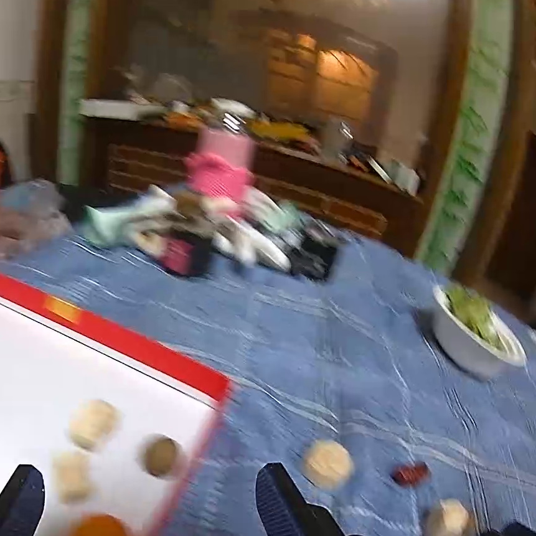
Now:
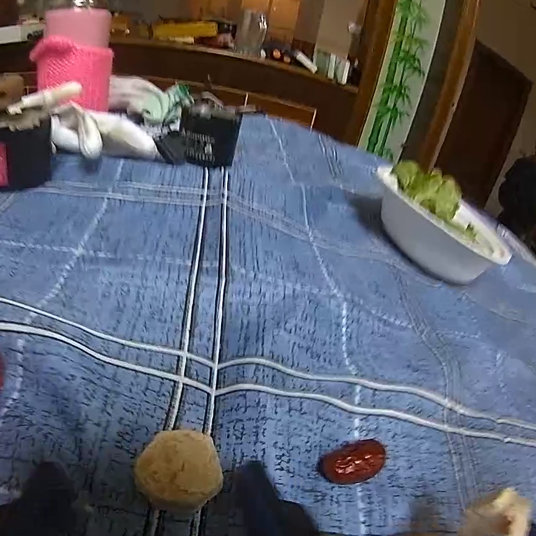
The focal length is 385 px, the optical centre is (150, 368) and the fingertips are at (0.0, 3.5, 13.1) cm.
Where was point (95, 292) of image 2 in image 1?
[267, 365]
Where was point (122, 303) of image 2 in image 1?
[284, 374]
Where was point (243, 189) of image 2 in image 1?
[343, 303]
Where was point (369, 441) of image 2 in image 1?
[420, 463]
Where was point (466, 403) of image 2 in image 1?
[479, 454]
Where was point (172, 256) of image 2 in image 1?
[307, 349]
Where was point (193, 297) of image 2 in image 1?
[322, 376]
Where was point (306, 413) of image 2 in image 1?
[386, 447]
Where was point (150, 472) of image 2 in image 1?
[316, 460]
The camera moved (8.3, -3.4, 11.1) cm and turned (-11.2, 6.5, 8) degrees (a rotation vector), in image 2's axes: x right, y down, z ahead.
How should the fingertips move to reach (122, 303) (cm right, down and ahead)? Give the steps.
Match in image 1: (284, 374)
Lens distortion: too large to triangulate
Estimated depth ≈ 19.0 cm
Right of the camera = (x - centre x) * depth / focal length = (122 - 150) * 19.0 / 385 = -1.4 cm
Down from the camera = (y - centre y) * depth / focal length = (303 - 368) * 19.0 / 385 = -3.2 cm
Offset = (right, down, depth) - fingertips = (-1.4, -3.2, 19.0) - (0.0, 3.5, 13.1) = (-1.4, -6.7, 5.9) cm
If I closed now, would that point be between the fingertips? no
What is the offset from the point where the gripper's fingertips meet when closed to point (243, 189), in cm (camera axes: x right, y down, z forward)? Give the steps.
Match in image 1: (343, 303)
Lens distortion: too large to triangulate
Estimated depth ≈ 28.7 cm
Right of the camera ≈ 7.7 cm
Down from the camera ≈ -14.8 cm
Offset = (right, down, depth) - fingertips = (7.7, -14.8, 28.7) - (0.0, 3.5, 13.1) = (7.7, -18.3, 15.6) cm
If I closed now, would that point be between the fingertips? no
